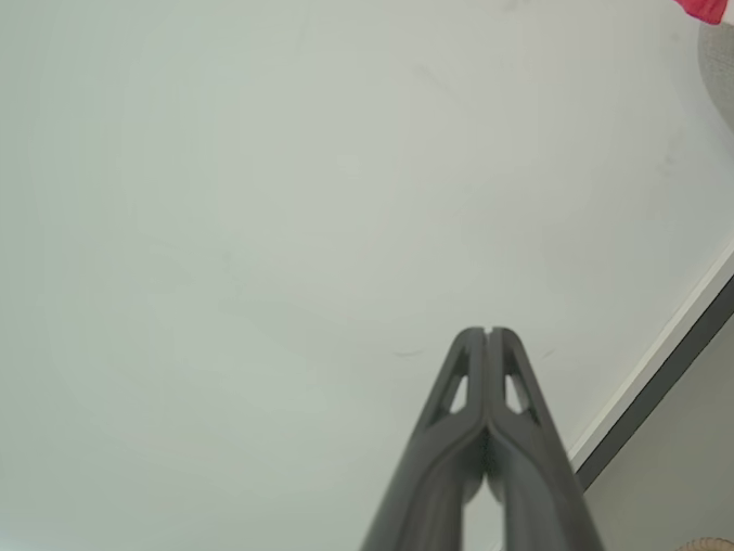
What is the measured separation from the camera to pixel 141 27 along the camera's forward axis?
548mm

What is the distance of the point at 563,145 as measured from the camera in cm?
54.5

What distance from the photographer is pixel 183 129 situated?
1.932 ft

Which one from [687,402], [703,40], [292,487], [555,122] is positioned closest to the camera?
[703,40]

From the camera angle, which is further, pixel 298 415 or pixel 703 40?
pixel 298 415

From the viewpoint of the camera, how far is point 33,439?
81.6 centimetres

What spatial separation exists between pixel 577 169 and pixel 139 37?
43.9cm

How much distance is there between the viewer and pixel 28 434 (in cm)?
81.2

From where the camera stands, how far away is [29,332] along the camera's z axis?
2.385 feet

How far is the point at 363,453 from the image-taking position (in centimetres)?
78.3

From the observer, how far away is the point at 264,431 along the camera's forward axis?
777 mm

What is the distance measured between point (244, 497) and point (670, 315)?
676 millimetres

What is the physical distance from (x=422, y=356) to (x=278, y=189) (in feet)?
0.87

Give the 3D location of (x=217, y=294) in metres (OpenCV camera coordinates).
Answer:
(-0.170, 0.023, 0.677)

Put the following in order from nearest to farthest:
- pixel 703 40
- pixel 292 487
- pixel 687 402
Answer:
pixel 703 40, pixel 687 402, pixel 292 487

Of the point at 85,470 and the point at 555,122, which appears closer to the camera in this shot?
the point at 555,122

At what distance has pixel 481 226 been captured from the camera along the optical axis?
59.9cm

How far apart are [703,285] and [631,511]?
33.6cm

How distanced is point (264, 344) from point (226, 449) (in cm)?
19.8

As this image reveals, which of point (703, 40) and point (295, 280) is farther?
point (295, 280)

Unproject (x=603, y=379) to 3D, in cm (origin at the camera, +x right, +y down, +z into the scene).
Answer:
(32.2, 14.3, 68.5)

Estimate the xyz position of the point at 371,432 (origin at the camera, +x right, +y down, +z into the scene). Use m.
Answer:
(0.004, 0.222, 0.763)

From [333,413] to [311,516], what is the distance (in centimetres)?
22.3
